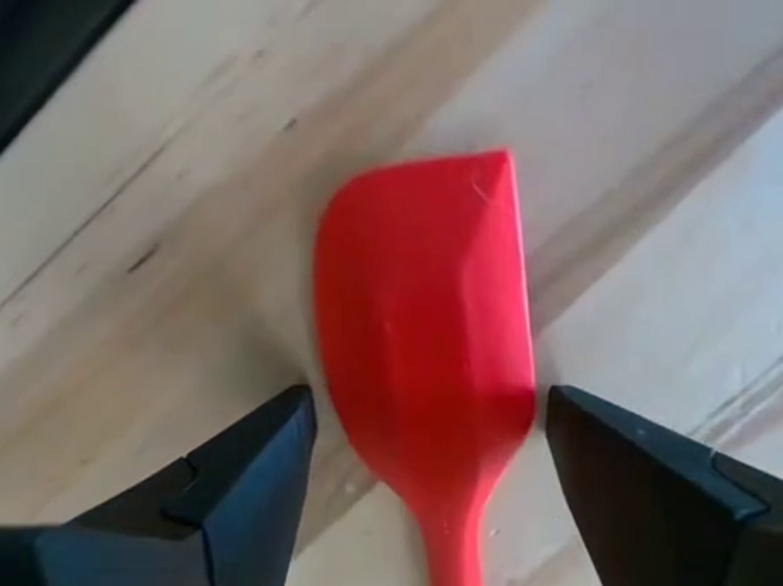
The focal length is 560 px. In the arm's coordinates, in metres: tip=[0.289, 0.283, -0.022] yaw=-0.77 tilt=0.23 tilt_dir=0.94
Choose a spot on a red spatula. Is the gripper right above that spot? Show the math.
Red spatula: pixel (418, 251)
Going straight down, the gripper lands at: (439, 402)
Error right in the picture ~ -0.005 m
Error up in the picture ~ 0.030 m
Picture right, in the arm's axes = (cos(yaw), sin(yaw)) = (cos(-0.77), sin(-0.77)) = (0.718, -0.696)
Picture up, in the arm's axes = (-sin(yaw), cos(yaw)) = (0.696, 0.718)
Move = error right * picture right + error up * picture up = -0.005 * (0.718, -0.696) + 0.030 * (0.696, 0.718) = (0.017, 0.025) m
New position = tip + move = (0.289, 0.283) + (0.017, 0.025) = (0.306, 0.308) m
Length of the move = sqrt(0.017**2 + 0.025**2) = 0.030 m
Lined up (within 0.02 m)? 0.030 >= 0.02, so no
